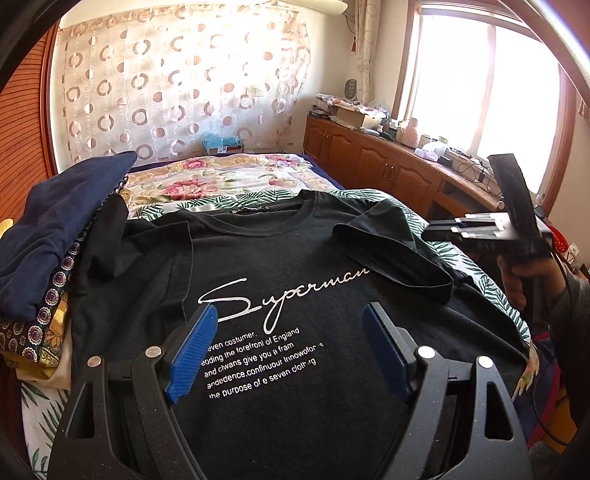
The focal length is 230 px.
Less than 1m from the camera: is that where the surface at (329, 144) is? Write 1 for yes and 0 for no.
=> 0
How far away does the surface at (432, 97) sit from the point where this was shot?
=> 1.27m
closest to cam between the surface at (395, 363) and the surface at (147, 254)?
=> The surface at (395, 363)
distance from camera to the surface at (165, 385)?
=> 0.06m
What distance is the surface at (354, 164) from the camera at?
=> 1.64m
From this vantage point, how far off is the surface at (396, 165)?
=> 1.31m
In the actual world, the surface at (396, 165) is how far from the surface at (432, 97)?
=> 0.83m
